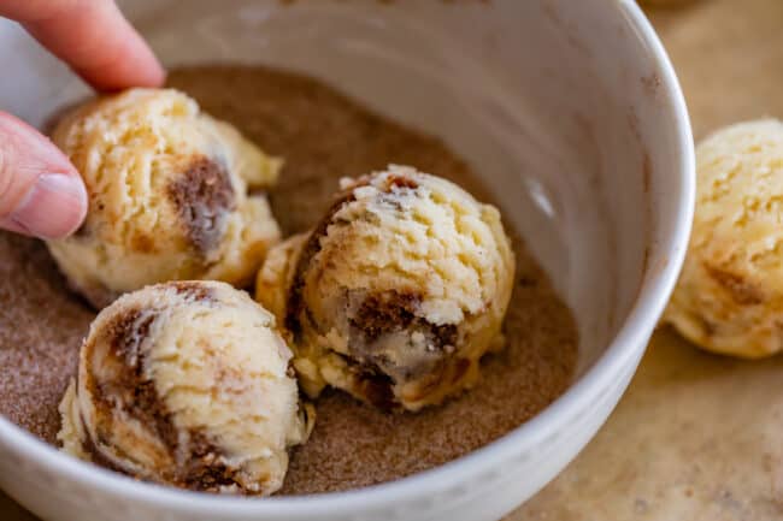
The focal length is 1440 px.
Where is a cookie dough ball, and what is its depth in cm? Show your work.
Position in the image: (394, 289)
Opposite edges: (295, 351), (500, 224)
Apparent size = √((500 - 295)² + (351 - 224)²) = 241 px
Actual size ≈ 3.9 cm
Depth = focal length · actual size / apparent size = 1440 · 3.9 / 241 = 23.3 cm
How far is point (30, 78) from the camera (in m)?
0.267
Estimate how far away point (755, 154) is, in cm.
25.4
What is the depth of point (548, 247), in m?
0.270
